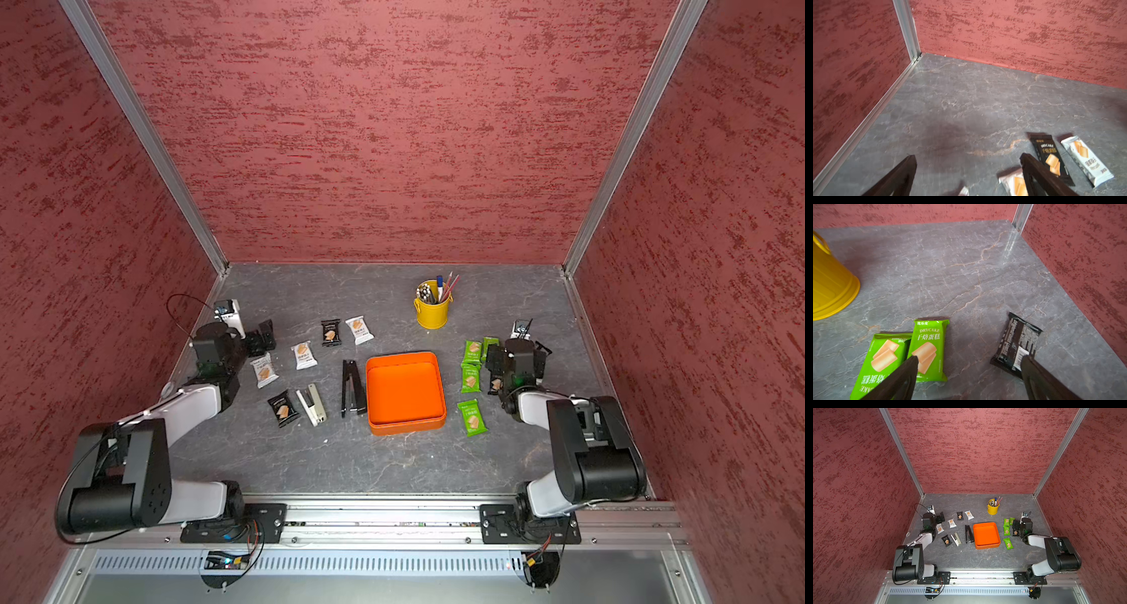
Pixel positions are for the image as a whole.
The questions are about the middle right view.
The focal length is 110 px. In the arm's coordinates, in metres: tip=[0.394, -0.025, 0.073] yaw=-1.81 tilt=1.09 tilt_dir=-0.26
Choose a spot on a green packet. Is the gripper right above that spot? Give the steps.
Green packet: at (929, 348)
Where the gripper would land: (967, 370)
Offset right in the image: about -0.048 m
Offset up in the image: about 0.021 m
Image right, in the arm's axes = (cos(yaw), sin(yaw)) = (cos(-1.81), sin(-1.81)) = (-0.237, -0.972)
Image up, in the arm's axes = (-sin(yaw), cos(yaw)) = (0.972, -0.237)
Move = offset right * image right + offset up * image up = -0.048 * (-0.237, -0.972) + 0.021 * (0.972, -0.237) = (0.032, 0.042) m
Goal = tip + move = (0.394, -0.025) + (0.032, 0.042) = (0.426, 0.017) m
Distance to move = sqrt(0.032^2 + 0.042^2) = 0.053 m
Lined up (within 0.02 m)? 0.053 >= 0.02, so no
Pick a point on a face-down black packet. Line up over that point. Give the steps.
Face-down black packet: at (1019, 345)
Where the gripper would land: (967, 370)
Offset right in the image: about 0.070 m
Offset up in the image: about 0.027 m
Image right, in the arm's axes = (cos(yaw), sin(yaw)) = (cos(-1.81), sin(-1.81)) = (-0.237, -0.972)
Image up, in the arm's axes = (-sin(yaw), cos(yaw)) = (0.972, -0.237)
Move = offset right * image right + offset up * image up = 0.070 * (-0.237, -0.972) + 0.027 * (0.972, -0.237) = (0.010, -0.074) m
Goal = tip + move = (0.394, -0.025) + (0.010, -0.074) = (0.404, -0.099) m
Distance to move = sqrt(0.010^2 + (-0.074)^2) = 0.075 m
Lined up before moving (within 0.02 m)? 0.075 >= 0.02, so no
